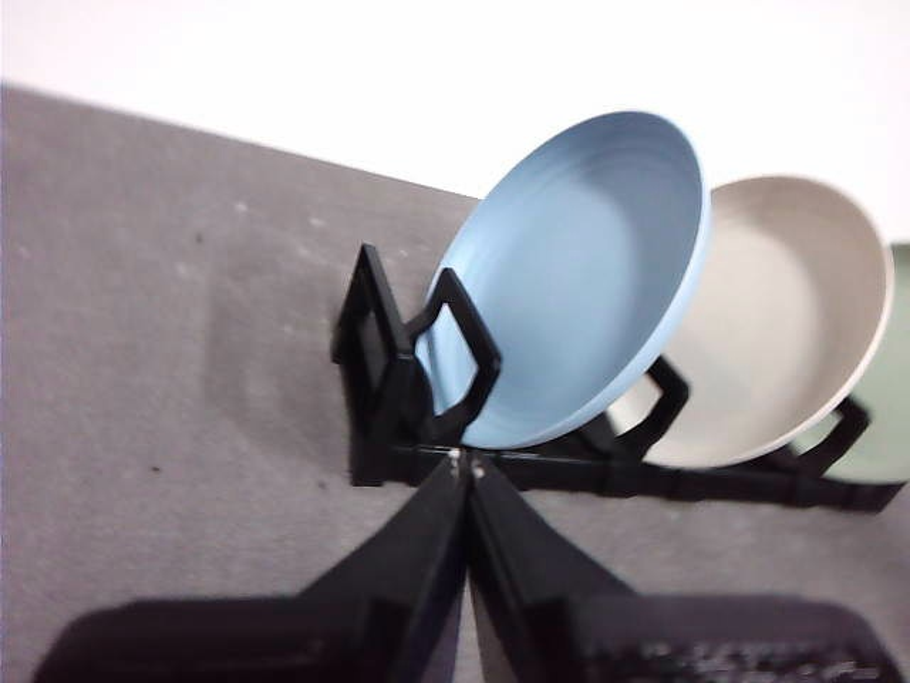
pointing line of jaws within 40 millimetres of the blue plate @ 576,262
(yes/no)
No
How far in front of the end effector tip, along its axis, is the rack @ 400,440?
187 millimetres
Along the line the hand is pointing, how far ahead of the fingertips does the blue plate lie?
260 millimetres
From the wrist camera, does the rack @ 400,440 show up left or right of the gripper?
Left
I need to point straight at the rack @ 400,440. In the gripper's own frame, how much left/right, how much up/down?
Left 35 millimetres, down 97 millimetres
